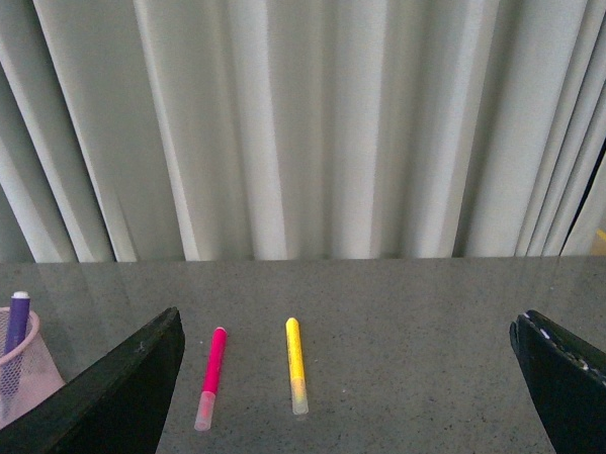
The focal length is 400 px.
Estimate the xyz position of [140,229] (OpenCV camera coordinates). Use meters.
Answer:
(-0.271, 0.003, 0.672)

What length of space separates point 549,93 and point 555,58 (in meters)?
0.042

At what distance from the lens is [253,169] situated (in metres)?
0.611

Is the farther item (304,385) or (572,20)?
(572,20)

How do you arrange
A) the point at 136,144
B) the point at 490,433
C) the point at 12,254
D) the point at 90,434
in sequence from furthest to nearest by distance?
1. the point at 12,254
2. the point at 136,144
3. the point at 490,433
4. the point at 90,434

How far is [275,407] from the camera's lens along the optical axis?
41.0cm

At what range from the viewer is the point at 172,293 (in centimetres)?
59.4

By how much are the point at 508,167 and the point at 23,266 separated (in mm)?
780

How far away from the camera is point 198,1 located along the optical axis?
51.6 centimetres

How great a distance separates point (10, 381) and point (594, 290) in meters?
0.710

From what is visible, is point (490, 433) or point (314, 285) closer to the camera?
point (490, 433)

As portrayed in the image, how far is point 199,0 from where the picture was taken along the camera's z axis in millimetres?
516

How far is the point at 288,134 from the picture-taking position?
1.890 feet

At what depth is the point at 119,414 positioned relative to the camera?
0.242 ft

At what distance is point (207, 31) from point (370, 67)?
223mm

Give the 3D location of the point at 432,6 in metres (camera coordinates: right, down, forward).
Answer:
(0.168, -0.286, 0.519)

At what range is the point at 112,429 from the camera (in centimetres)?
7.2

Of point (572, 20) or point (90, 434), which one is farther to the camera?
point (572, 20)

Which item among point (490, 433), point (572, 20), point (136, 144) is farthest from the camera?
point (136, 144)

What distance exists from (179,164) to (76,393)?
535 millimetres

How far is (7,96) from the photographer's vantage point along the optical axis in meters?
0.528

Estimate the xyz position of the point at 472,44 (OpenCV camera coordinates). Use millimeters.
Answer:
(206, -221, 483)
